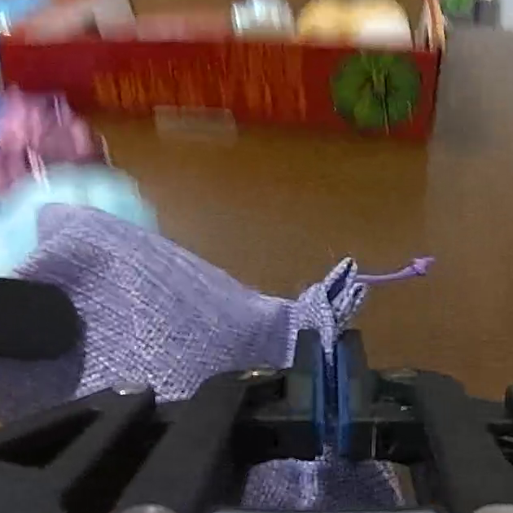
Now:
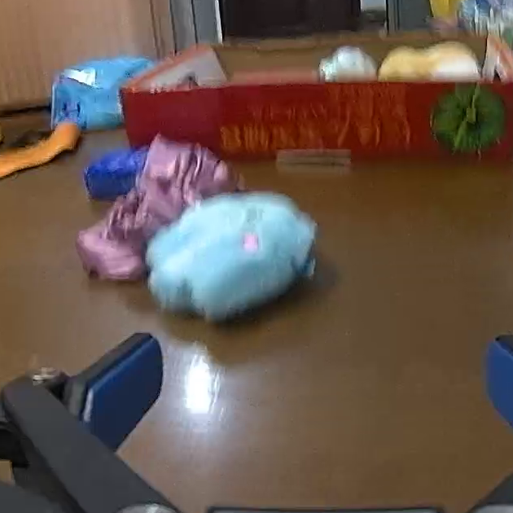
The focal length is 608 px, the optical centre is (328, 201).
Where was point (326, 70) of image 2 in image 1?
[238, 20]
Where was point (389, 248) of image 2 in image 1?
[254, 244]
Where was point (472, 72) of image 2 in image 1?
[402, 32]
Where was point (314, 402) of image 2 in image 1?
hidden
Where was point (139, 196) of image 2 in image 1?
out of view
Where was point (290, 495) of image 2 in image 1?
out of view
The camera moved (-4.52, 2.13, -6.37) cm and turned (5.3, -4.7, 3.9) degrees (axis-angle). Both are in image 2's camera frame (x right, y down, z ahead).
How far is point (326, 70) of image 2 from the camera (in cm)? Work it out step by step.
Match in image 1: (238, 20)
Lens distortion: too large to triangulate
Depth by eye ≈ 62.5 cm
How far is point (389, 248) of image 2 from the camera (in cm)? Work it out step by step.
Match in image 1: (254, 244)
Lens distortion: small
With the camera's turn undone = (254, 244) rotated by (-5.3, 4.7, -3.9) degrees = (309, 304)
Parallax in x = 309 − 389 = -80 px
Pixels from centre = 309 − 328 = -19 px
Depth = (focal length × move right − pixels from centre × move ahead) / parallax = (608 × (-4.52) − (-19) × (-6.37)) / (-80) = (-2748.16 − 121.03) / (-80) = -2869.19 / (-80) = 35.9 cm
